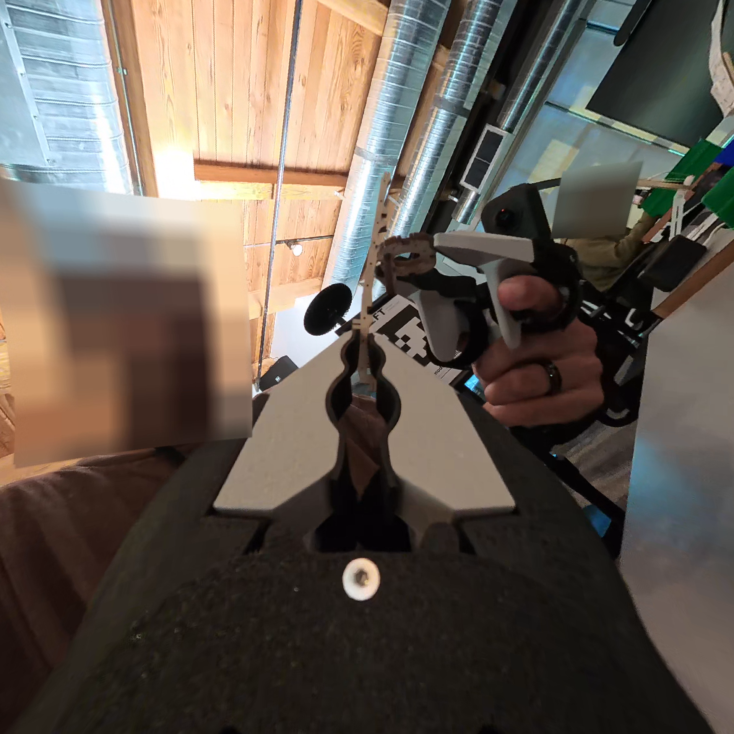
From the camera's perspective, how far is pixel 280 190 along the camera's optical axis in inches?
97.78

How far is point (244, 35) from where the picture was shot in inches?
81.81

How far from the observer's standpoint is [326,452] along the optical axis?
0.08 meters

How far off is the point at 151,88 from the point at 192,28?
781 mm

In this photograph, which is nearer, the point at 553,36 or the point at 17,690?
the point at 17,690

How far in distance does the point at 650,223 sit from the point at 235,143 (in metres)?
2.82

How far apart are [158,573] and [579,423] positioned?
0.23 m

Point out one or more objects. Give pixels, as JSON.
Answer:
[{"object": "ring", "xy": [409, 254]}]

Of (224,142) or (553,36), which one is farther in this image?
(553,36)

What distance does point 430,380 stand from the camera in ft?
0.33

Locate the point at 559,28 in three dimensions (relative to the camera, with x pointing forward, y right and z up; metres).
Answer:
(3.174, 1.988, 3.489)

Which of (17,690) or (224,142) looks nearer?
(17,690)

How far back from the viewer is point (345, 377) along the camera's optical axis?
0.341ft

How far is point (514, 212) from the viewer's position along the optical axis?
250 millimetres

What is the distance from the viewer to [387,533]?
325 millimetres

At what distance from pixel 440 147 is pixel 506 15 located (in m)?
0.98

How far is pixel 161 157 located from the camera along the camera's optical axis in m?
1.72

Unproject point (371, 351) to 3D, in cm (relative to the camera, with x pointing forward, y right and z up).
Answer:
(12.3, 0.2, 0.6)
